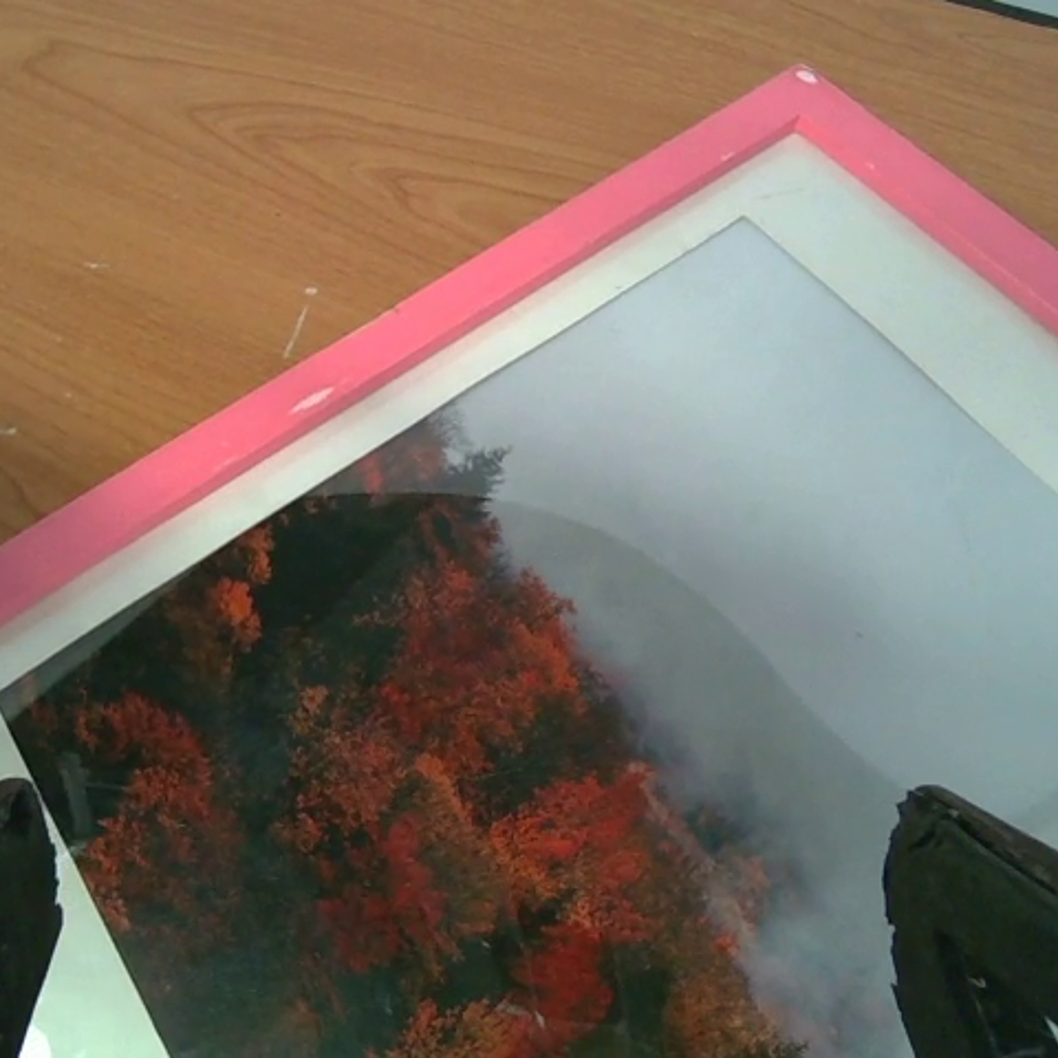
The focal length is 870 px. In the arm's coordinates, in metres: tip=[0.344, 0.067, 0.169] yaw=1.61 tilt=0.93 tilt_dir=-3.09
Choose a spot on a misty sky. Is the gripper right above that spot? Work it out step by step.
Misty sky: pixel (724, 428)
Spot straight below the gripper: (484, 890)
Error right in the image: about 0.082 m
Error up in the image: about 0.140 m
Image right, in the arm's axes = (cos(yaw), sin(yaw)) = (cos(1.61), sin(1.61)) = (-0.039, 0.999)
Image up, in the arm's axes = (-sin(yaw), cos(yaw)) = (-0.999, -0.039)
Move = error right * image right + error up * image up = 0.082 * (-0.039, 0.999) + 0.140 * (-0.999, -0.039) = (-0.143, 0.076) m
Target = tip + move = (0.344, 0.067) + (-0.143, 0.076) = (0.201, 0.143) m
Length of the move = sqrt((-0.143)^2 + 0.076^2) = 0.162 m
Lined up (within 0.02 m)? 0.162 >= 0.02, so no
